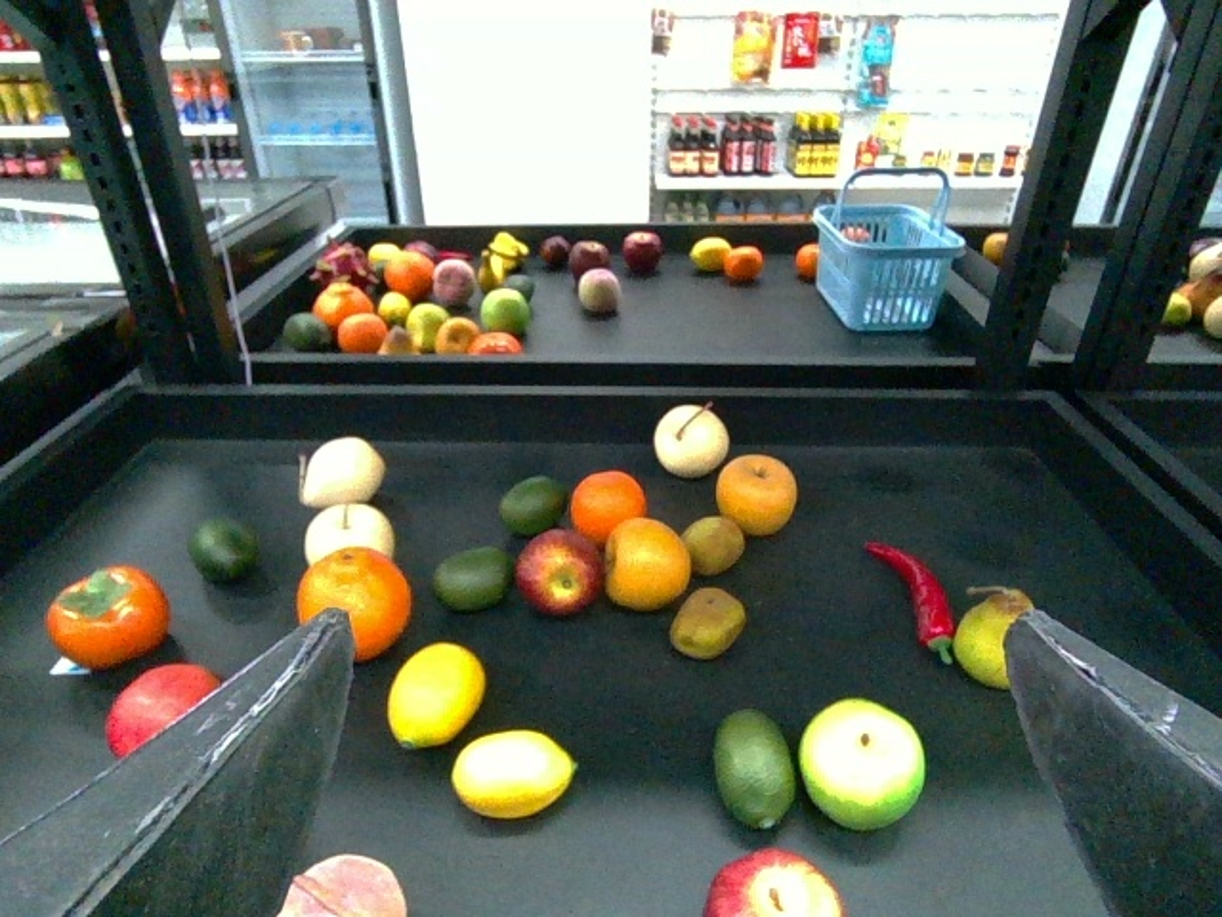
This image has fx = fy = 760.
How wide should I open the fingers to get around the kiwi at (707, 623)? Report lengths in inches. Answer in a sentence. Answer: The kiwi at (707, 623) is approximately 2.2in in width.
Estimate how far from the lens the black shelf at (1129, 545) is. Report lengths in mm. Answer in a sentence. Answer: The distance from the camera to the black shelf at (1129, 545) is 797mm.
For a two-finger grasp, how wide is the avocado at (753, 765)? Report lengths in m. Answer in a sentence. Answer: Measured across, the avocado at (753, 765) comes to 0.057m.
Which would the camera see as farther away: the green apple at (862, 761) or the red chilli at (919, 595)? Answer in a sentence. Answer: In terms of distance to the camera, between the green apple at (862, 761) and the red chilli at (919, 595) the larger belongs to the red chilli.
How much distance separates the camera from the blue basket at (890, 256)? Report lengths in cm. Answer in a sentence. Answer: Along the camera's viewing axis, the blue basket at (890, 256) is 126.3cm out.
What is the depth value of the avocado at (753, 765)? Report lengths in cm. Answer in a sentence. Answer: In this image, the depth of the avocado at (753, 765) is roughly 53.1cm.
